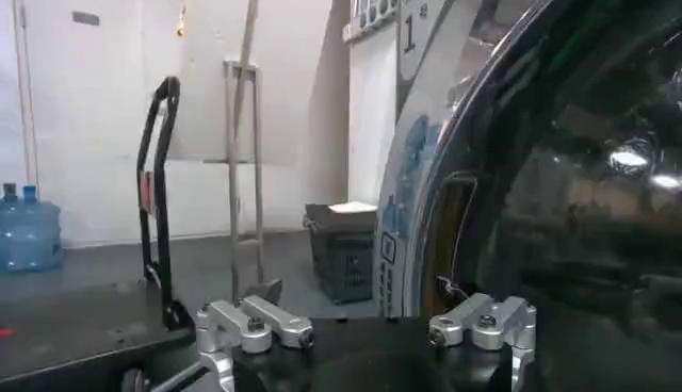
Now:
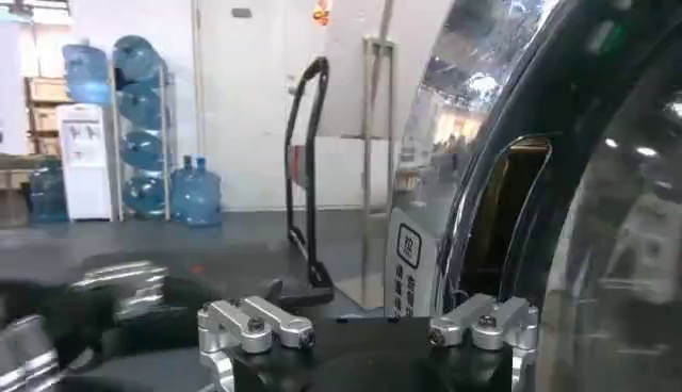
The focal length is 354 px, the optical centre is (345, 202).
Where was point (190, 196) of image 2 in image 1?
[12, 233]
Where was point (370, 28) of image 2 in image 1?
[230, 51]
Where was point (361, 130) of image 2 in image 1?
[226, 154]
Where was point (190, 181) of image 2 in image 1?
[12, 215]
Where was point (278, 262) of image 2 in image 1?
[131, 306]
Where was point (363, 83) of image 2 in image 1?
[225, 106]
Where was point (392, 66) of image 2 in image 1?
[256, 91]
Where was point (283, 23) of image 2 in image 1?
[141, 37]
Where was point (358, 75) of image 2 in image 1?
[219, 97]
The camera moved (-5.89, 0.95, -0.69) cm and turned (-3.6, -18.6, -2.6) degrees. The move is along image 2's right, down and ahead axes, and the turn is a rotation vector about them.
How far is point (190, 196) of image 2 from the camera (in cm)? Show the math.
Match in image 1: (12, 233)
Lens distortion: small
Without the rotation = (12, 233) rotated by (3.6, 18.6, 2.6) degrees = (183, 197)
Parallax in x = 183 - 190 = -7 px, too small to triangulate
Estimated depth ≈ 255.3 cm
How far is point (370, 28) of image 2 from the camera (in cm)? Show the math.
Match in image 1: (230, 51)
Lens distortion: small
Without the rotation = (230, 51) rotated by (3.6, 18.6, 2.6) degrees = (354, 29)
Parallax in x = 354 - 370 = -16 px
Pixels from centre = 354 - 345 = 9 px
Depth = (focal length × move right - pixels from centre × move ahead) / parallax = (354 × (-5.89) - 9 × (-0.69)) / (-16) = (-2085.06 - (-6.21)) / (-16) = -2078.85 / (-16) = 129.9 cm
